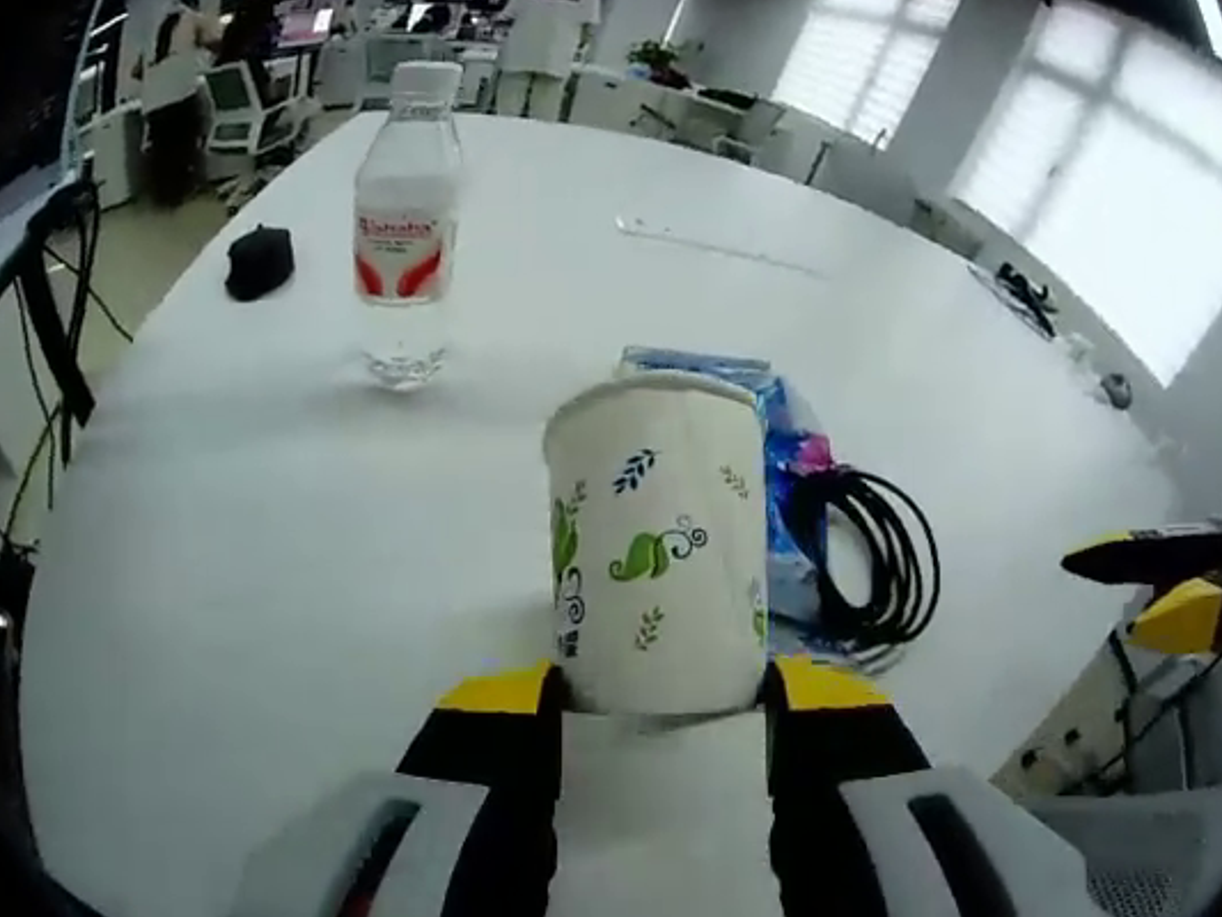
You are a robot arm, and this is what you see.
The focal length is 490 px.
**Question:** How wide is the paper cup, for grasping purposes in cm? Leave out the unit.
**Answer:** 5.1

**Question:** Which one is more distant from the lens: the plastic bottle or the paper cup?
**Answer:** plastic bottle

